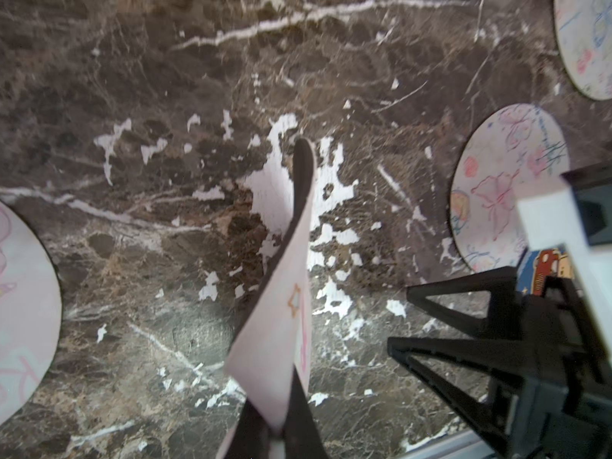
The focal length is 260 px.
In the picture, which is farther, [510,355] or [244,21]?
[244,21]

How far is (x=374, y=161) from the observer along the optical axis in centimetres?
24.3

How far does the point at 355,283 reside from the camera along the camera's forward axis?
0.248 m

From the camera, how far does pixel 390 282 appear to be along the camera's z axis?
0.263m

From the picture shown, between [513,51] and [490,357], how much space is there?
299 millimetres

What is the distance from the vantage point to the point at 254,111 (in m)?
0.196

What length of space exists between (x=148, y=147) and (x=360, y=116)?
174 millimetres

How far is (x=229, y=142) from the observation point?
0.191 meters

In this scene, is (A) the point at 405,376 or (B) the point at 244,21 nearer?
(B) the point at 244,21

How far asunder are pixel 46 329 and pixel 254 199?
16.6 cm

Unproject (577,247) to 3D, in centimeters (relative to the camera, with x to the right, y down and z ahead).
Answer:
(13.0, 0.8, 14.1)

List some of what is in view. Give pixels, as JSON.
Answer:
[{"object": "unicorn coaster", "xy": [274, 325]}]

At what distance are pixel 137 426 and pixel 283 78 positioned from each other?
278 millimetres

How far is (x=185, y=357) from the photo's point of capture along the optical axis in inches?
7.62

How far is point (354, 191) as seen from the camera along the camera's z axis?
0.238 m

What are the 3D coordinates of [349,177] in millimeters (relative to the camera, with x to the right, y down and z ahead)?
(37, -43, 235)

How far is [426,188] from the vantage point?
0.269m
